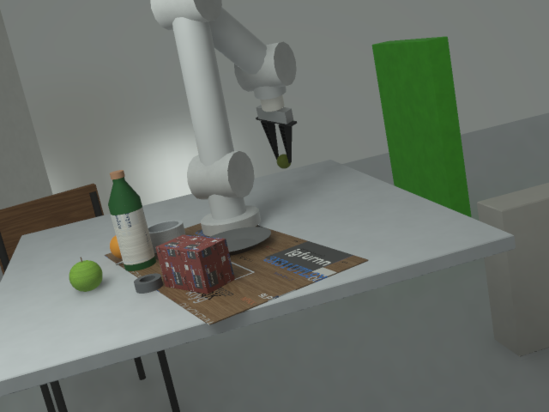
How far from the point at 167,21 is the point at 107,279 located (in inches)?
23.01

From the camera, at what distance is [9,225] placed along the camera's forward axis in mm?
2575

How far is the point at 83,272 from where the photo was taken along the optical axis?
139.2cm

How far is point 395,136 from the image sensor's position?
392.0cm

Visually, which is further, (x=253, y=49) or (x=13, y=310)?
(x=253, y=49)

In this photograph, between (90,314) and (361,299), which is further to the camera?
(361,299)

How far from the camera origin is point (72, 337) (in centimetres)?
119.4

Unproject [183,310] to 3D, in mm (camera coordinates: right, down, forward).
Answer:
(-160, 183, 1216)

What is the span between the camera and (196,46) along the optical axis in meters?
1.533

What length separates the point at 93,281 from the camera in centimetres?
140.1

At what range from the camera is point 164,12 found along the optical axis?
1529mm

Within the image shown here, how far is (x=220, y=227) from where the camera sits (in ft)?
5.243

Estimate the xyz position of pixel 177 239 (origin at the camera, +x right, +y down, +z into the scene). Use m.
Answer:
(-0.188, 0.064, 1.351)

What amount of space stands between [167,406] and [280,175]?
1073mm

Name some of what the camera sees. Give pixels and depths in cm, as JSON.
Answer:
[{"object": "plate", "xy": [244, 239], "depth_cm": 154.4}]

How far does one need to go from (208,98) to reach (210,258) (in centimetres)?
45.0

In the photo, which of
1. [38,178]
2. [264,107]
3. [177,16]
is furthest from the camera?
[38,178]

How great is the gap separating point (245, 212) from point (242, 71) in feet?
1.181
